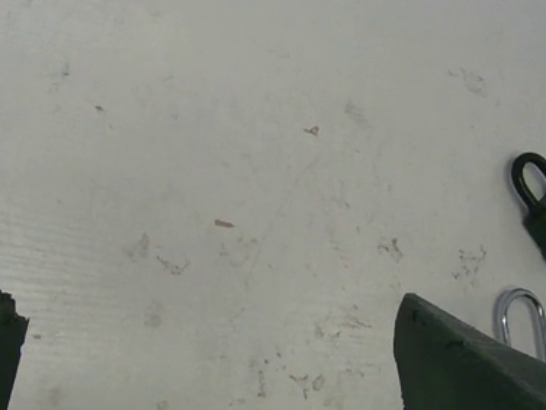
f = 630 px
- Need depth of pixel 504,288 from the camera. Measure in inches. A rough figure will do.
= 19
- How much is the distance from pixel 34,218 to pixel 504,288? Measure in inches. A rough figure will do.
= 13
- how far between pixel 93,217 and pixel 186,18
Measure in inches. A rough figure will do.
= 6
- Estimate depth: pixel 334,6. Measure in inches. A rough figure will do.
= 18
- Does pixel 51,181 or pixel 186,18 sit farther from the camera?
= pixel 186,18
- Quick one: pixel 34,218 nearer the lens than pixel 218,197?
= Yep.
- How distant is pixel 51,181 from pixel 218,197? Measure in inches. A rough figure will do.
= 4
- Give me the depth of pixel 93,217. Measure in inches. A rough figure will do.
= 13
